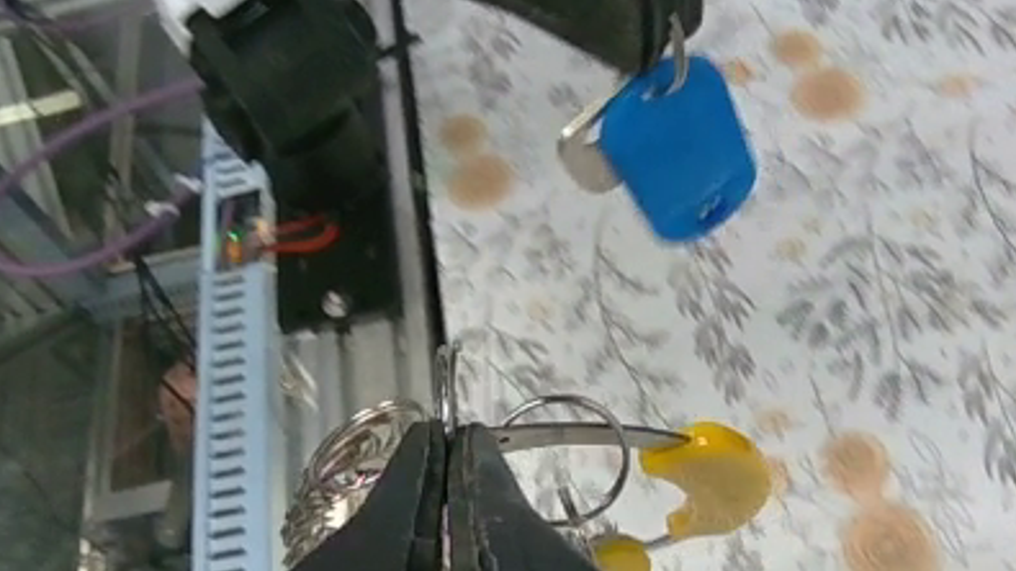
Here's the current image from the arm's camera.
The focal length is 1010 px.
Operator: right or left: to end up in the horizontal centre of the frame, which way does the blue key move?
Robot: left
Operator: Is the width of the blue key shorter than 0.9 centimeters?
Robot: no
